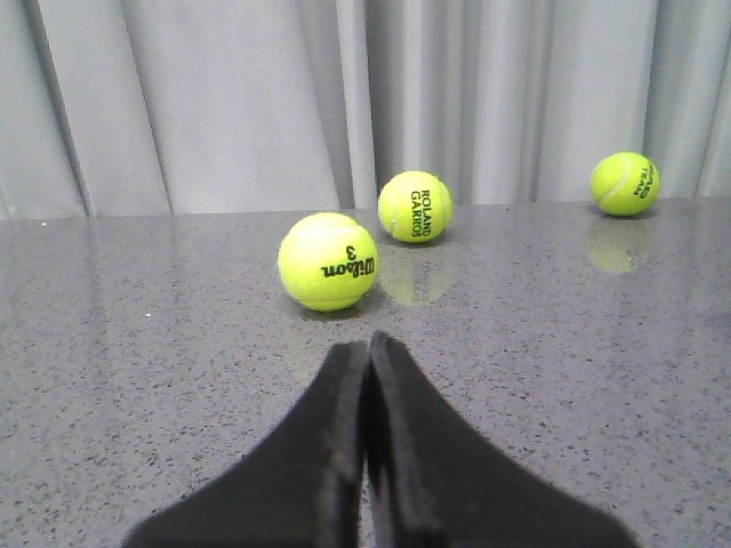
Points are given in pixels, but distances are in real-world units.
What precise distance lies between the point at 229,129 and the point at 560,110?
14.98 inches

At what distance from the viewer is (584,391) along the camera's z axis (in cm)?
29.3

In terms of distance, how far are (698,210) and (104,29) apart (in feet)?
2.143

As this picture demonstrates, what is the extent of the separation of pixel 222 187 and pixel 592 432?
510 millimetres

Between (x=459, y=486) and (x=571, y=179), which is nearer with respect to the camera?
(x=459, y=486)

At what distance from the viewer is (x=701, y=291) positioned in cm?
40.7

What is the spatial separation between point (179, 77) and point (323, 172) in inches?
7.35

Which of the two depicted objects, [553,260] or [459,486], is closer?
[459,486]

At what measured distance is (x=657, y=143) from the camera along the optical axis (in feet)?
2.161

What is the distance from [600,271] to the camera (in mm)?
450

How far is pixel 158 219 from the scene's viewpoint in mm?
658

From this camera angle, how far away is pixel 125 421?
28.4 cm

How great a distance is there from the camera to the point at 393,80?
636 millimetres

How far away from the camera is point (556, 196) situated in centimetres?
68.2

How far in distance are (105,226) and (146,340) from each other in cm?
31.7

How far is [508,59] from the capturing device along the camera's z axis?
0.612 meters

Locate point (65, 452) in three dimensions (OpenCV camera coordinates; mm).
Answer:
(-140, 95, 262)

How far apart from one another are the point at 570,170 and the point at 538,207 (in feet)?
0.221

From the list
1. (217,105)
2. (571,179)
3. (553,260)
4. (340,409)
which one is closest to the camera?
(340,409)

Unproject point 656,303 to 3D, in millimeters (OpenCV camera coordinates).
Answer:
(201, 38, 391)

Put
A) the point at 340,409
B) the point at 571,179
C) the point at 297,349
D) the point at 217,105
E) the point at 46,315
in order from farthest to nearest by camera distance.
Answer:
the point at 571,179
the point at 217,105
the point at 46,315
the point at 297,349
the point at 340,409

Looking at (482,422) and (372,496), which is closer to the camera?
(372,496)

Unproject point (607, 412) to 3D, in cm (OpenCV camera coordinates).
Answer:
(11.7, 8.0, 27.5)
